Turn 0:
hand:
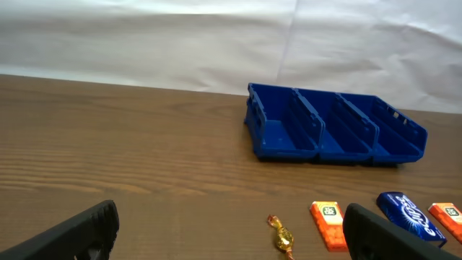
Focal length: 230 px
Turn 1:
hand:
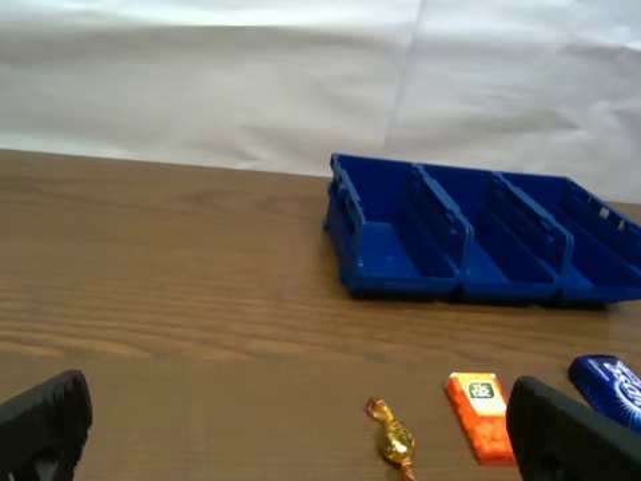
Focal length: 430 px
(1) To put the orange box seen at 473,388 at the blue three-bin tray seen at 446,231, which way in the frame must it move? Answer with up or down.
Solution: up
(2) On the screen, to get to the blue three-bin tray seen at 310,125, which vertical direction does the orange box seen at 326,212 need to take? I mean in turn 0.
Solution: up
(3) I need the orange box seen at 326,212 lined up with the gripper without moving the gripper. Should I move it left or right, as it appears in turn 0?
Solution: left
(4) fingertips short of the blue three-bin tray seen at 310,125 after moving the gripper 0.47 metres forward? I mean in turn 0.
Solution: Nope.
